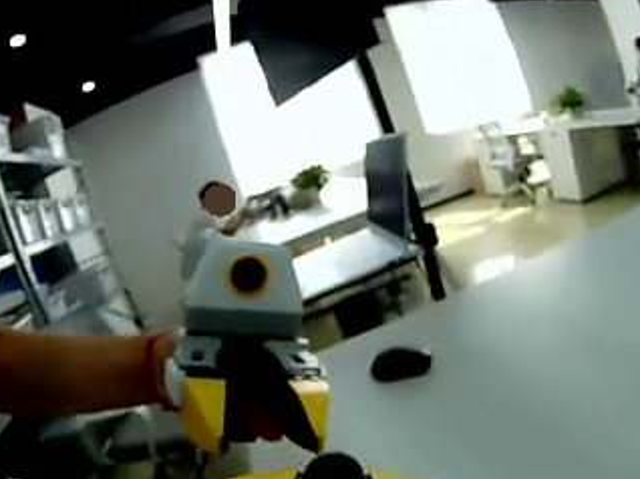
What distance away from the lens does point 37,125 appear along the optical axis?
2313 mm

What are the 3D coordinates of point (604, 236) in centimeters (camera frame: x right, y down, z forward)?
(66.4, -1.9, 84.2)

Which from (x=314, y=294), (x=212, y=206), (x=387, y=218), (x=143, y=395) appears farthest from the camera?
(x=212, y=206)

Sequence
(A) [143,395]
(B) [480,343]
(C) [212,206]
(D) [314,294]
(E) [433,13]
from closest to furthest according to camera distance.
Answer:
1. (A) [143,395]
2. (B) [480,343]
3. (D) [314,294]
4. (C) [212,206]
5. (E) [433,13]

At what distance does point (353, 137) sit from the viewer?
4.44m

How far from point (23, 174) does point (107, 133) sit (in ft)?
6.22

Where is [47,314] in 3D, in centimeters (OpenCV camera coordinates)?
(-127.8, 32.9, 168.9)

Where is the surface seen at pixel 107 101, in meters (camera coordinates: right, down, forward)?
(-2.229, -1.493, 3.968)

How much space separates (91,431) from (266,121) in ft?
11.64

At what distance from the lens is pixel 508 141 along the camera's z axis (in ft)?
13.23

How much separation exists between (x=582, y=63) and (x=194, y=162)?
5177 mm

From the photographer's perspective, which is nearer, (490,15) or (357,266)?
(357,266)

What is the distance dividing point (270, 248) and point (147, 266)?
13.942 ft

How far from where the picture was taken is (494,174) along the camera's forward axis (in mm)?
4437

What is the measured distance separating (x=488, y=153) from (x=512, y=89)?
3.724 feet

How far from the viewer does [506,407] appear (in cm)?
47.3

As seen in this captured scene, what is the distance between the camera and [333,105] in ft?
14.34

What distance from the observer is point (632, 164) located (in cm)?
347.0

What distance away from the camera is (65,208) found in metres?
2.39

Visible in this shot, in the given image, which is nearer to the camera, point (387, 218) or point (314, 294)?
point (314, 294)

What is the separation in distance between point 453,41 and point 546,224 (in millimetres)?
2630

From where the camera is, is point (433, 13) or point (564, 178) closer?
point (564, 178)

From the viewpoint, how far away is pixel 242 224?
3442 millimetres
